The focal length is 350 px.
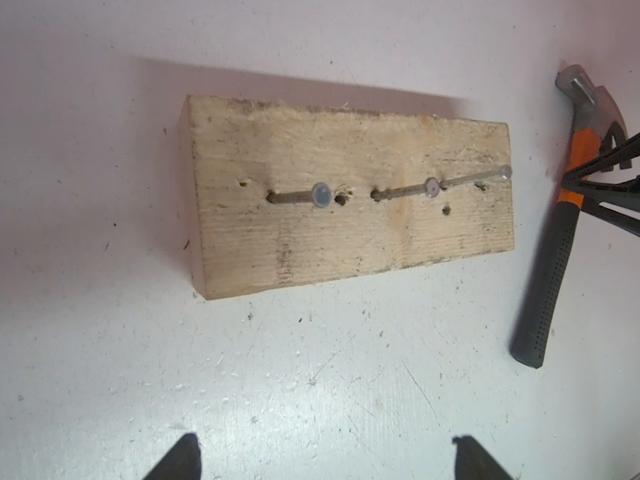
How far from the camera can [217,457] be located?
0.18 m

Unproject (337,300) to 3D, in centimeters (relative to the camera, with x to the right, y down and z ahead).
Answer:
(1.1, 3.6, 21.9)

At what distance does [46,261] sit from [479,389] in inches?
11.50

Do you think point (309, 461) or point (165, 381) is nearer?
point (165, 381)

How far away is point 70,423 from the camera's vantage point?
0.16 m

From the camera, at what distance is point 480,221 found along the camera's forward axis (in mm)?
222

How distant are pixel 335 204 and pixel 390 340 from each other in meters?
0.11

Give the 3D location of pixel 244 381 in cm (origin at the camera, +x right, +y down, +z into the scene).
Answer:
(-4.1, 7.3, 19.2)

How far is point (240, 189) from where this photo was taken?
0.507 ft

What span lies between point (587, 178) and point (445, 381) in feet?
0.75

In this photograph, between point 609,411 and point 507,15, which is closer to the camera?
point 507,15

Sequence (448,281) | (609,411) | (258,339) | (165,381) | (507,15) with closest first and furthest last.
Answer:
1. (165,381)
2. (258,339)
3. (448,281)
4. (507,15)
5. (609,411)

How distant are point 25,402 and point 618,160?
422 millimetres

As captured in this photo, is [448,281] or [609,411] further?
[609,411]

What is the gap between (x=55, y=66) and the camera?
6.22 inches

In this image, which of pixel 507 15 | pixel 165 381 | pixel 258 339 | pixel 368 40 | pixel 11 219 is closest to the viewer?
pixel 11 219

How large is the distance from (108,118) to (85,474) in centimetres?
15.3

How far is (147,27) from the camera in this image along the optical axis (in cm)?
17.5

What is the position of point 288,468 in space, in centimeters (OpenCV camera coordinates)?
(-1.8, 12.5, 20.2)

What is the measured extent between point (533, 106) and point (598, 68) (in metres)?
0.12

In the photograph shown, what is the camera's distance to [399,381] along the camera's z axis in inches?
9.43

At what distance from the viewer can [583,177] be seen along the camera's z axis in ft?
1.06

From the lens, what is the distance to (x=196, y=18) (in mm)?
185
